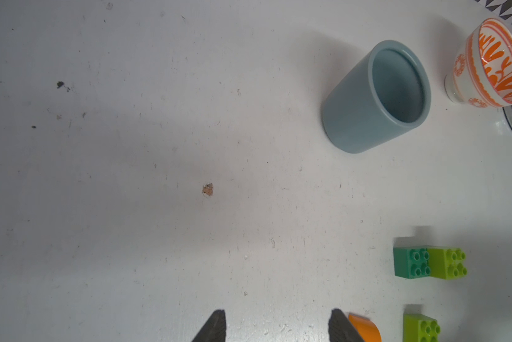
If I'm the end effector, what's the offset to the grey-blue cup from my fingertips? Right: 9.2 centimetres, up: 7.5 centimetres and forward: 12.5 centimetres.
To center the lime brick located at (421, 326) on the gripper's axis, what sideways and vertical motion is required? Right: 17.5 centimetres and down: 14.2 centimetres.
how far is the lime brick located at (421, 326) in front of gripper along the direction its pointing 8.7 centimetres.
